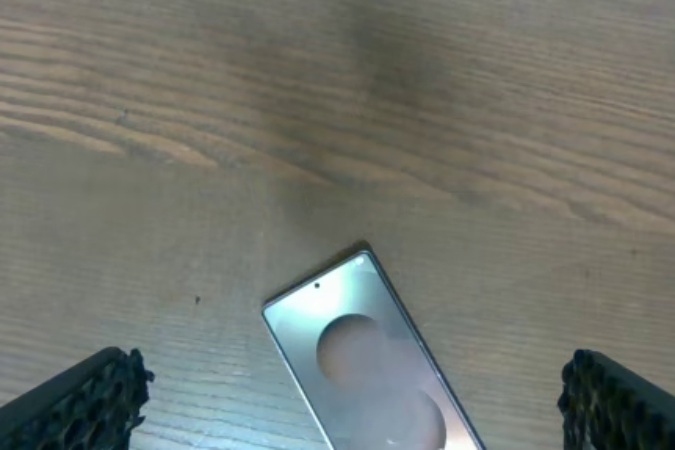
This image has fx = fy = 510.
Query: left/right + up/down from the gripper axis to the phone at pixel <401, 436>
Result: Roughly 1.1 in to the right and 7.6 in down.
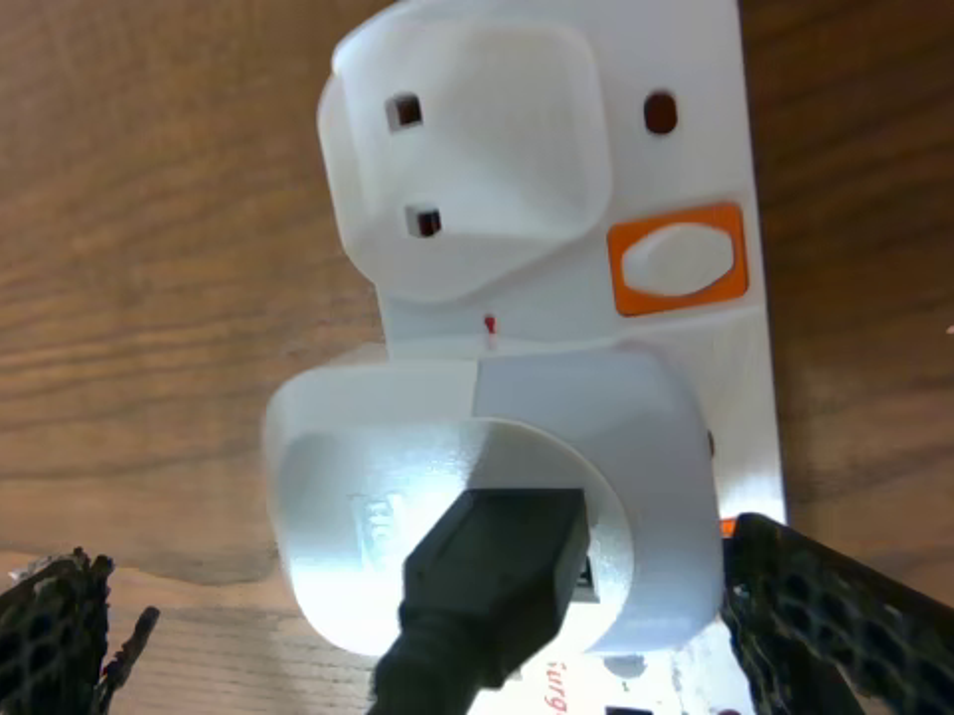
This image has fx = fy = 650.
Query: left/right + up/down from the gripper axis to the white adapter at pixel <533, 122>
Result: Roughly 0.9 in to the right and 2.5 in up.
